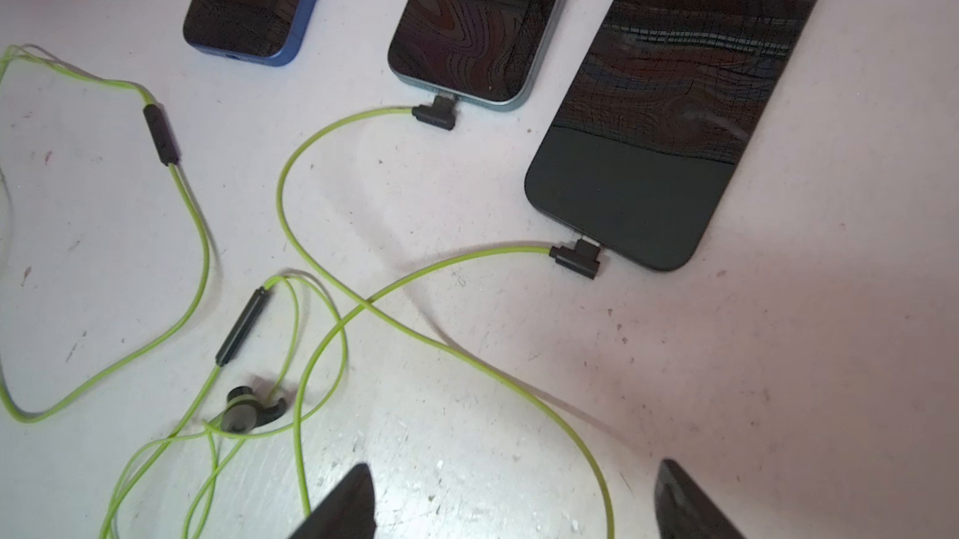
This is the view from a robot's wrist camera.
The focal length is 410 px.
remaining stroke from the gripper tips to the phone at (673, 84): 11.4 cm
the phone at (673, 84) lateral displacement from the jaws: 6.1 cm to the right
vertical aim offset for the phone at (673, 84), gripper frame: 7.1 cm up
